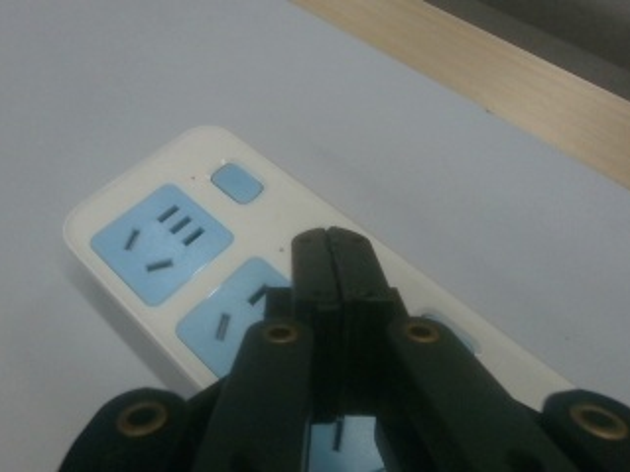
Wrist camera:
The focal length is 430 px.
<question>Give a pixel on the power strip, and its distance along the optical axis in cm. If something is missing from the image, reply "can't see it".</question>
<answer>(168,231), 13.6 cm</answer>
<question>Find a switch button and give the pixel. If something is missing from the image, reply "can't see it".</question>
<answer>(237,183)</answer>
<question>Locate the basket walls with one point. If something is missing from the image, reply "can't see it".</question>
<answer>can't see it</answer>
<question>Which one is deeper in the image, pixel (337,189) or pixel (247,341)?</question>
<answer>Pixel (337,189).</answer>
<question>Next: pixel (469,160) or pixel (186,353), which is closer to the camera?</question>
<answer>Pixel (186,353).</answer>
